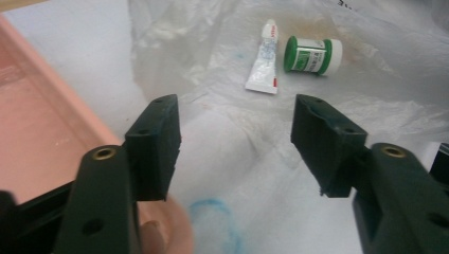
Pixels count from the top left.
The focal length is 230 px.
What's the distance from my viewpoint to the cylindrical bottle located at (312, 55)? Around 25.1 centimeters.
How wide should I open the fingers to get around the cylindrical bottle located at (312, 55)? Looks like 3.3 centimeters.
Estimate the physical length of the cylindrical bottle located at (312, 55) from the picture. around 6.0 centimeters
